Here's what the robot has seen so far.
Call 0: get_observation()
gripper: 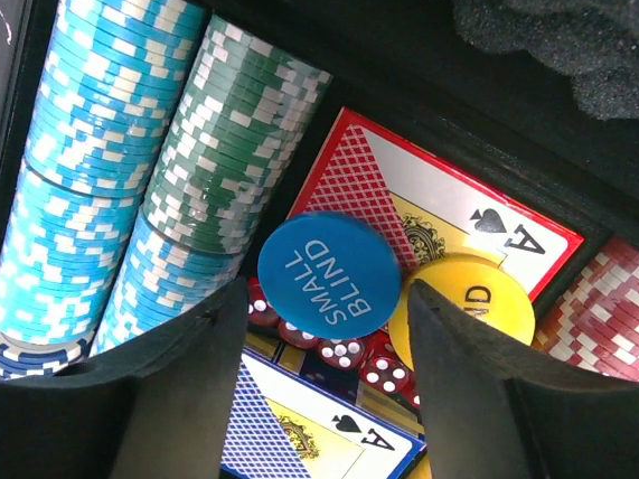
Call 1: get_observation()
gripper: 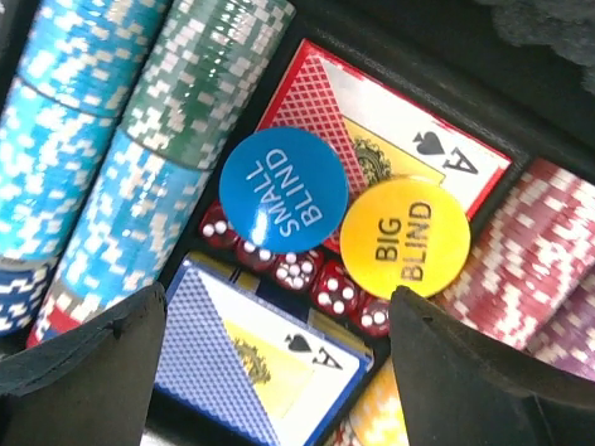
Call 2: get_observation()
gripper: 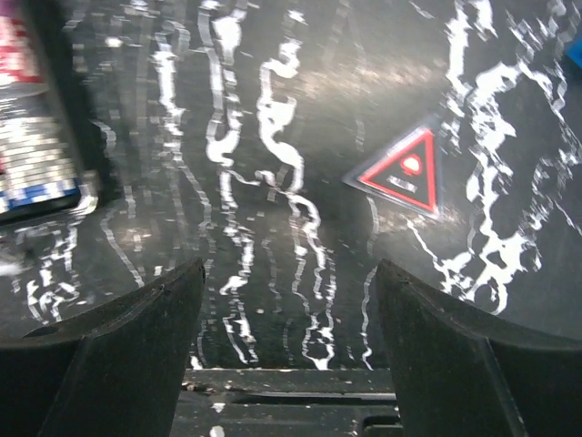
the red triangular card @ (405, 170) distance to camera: 23.3 centimeters
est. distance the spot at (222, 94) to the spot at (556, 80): 21.3 centimeters
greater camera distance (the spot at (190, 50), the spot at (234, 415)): the spot at (234, 415)
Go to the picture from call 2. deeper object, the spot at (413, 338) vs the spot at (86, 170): the spot at (86, 170)
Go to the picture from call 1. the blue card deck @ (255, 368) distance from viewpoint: 21.5 centimeters
